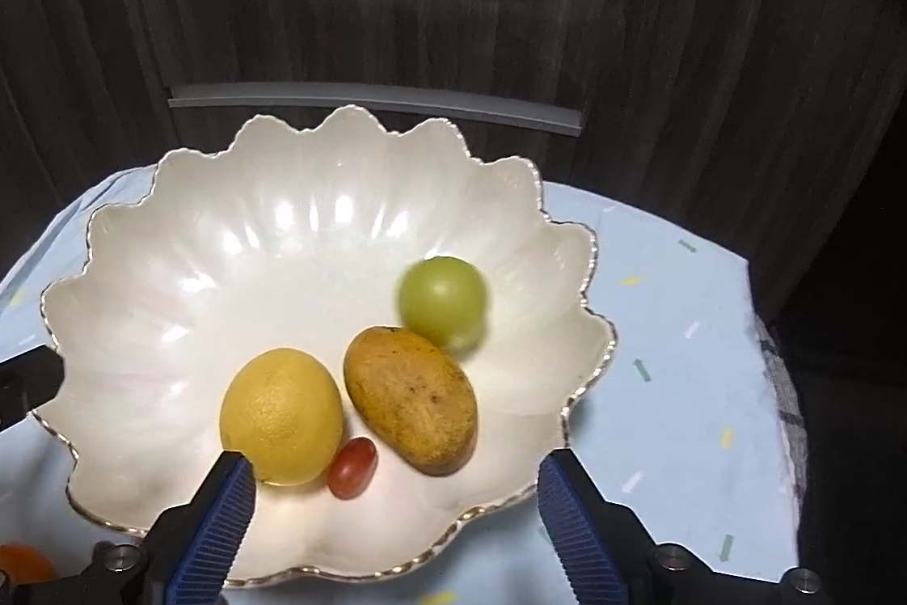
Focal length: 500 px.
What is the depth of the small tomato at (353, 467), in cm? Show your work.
Actual size ~ 3.1 cm
Opposite edges: (335, 497), (370, 440)
Size in pixels = sqrt((370 - 335)**2 + (497 - 440)**2) = 67 px
Distance = focal length * actual size / size in pixels = 500 * 3.1 / 67 = 23.1 cm
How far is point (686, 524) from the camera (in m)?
0.202
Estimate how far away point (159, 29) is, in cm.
54.3
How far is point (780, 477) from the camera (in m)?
0.202
